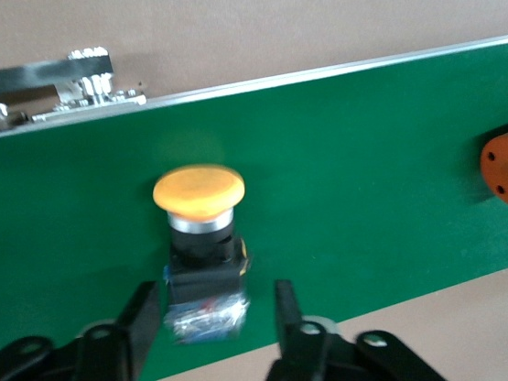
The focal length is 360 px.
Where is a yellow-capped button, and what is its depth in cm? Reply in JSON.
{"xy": [196, 192], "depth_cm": 15.3}
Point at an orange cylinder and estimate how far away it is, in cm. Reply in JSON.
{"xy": [505, 154], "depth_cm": 18.7}
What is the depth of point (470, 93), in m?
0.19
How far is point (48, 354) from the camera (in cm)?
10.3
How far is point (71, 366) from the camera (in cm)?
10.4
